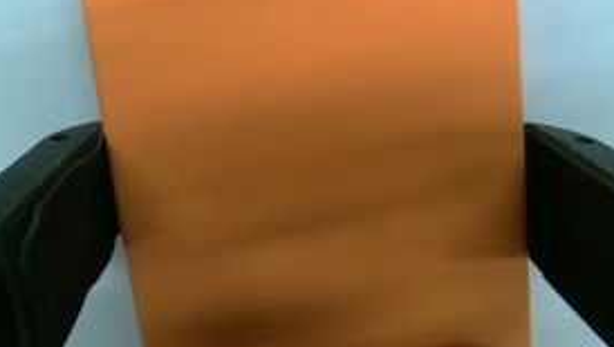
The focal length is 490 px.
1. how about the flat orange plastic phone case seen at 303,139, is it farther than 0.042 metres from the camera
True or false?
True
2. Distance of the surface at 469,97 from the lens? Use a full sentence.
Relative to the camera, the surface at 469,97 sits at a depth of 0.081 metres.
3. At what distance from the camera does the surface at 133,184 appear? Use a full sentence.
The distance from the camera to the surface at 133,184 is 0.082 metres.
4. How far does the camera sit from the surface at 240,133? Use a full sentence.
The image puts the surface at 240,133 at a depth of 0.080 metres.
5. What distance is the surface at 326,294 from the camera at? Use a full sentence.
The distance from the camera to the surface at 326,294 is 0.087 metres.
6. What's the distance to the surface at 429,193 from the camera position? Use a full sentence.
Looking through the camera, the surface at 429,193 is about 0.085 metres away.
7. distance camera the surface at 610,323
Use a full sentence.
The surface at 610,323 sits 0.069 metres from the camera.
8. Depth to the surface at 310,269, please. Use a full sentence.
The surface at 310,269 sits 0.086 metres from the camera.
